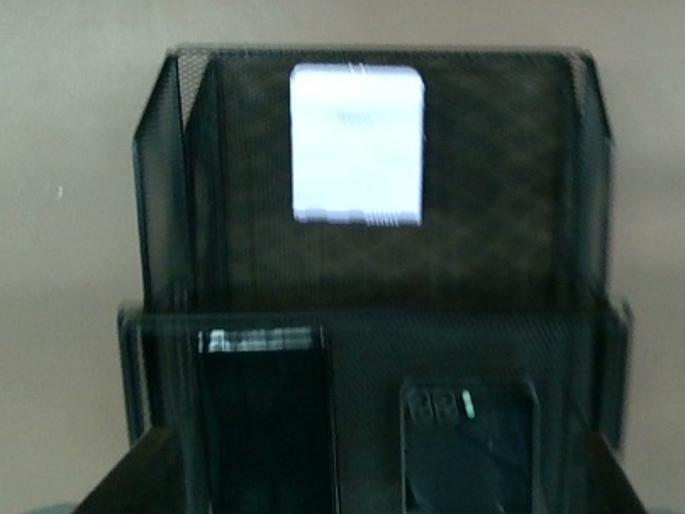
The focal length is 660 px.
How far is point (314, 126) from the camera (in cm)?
37.6
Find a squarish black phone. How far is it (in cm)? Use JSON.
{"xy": [468, 448], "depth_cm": 34.7}
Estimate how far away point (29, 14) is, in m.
0.44
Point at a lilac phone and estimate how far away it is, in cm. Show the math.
Location: (356, 143)
Opposite edges: (290, 144), (423, 144)
Span in the image = 423 - 290 = 133 px
Physical span: about 7.7 cm
Depth = focal length * physical span / span in the image = 660 * 7.7 / 133 = 38.2 cm
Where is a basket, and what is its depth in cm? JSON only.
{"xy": [380, 55], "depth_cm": 44.6}
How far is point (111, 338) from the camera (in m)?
0.48
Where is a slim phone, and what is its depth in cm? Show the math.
Location: (273, 453)
Opposite edges: (206, 464), (335, 457)
Span in the image = sqrt((335 - 206)^2 + (464 - 457)^2) = 129 px
Physical span: about 6.8 cm
Depth = focal length * physical span / span in the image = 660 * 6.8 / 129 = 34.8 cm
